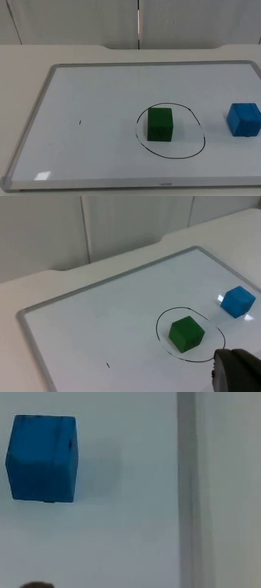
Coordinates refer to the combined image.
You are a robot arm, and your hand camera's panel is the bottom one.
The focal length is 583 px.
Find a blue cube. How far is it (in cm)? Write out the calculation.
Pixel: (43, 459)
Opposite edges: (42, 415), (42, 500)
Span in pixels = 500 − 415 = 85 px
Real span ≈ 6.8 cm
Depth = focal length × real span / span in pixels = 583 × 6.8 / 85 = 46.6 cm
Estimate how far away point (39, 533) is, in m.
0.45
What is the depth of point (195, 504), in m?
0.46
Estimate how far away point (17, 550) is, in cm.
44.3
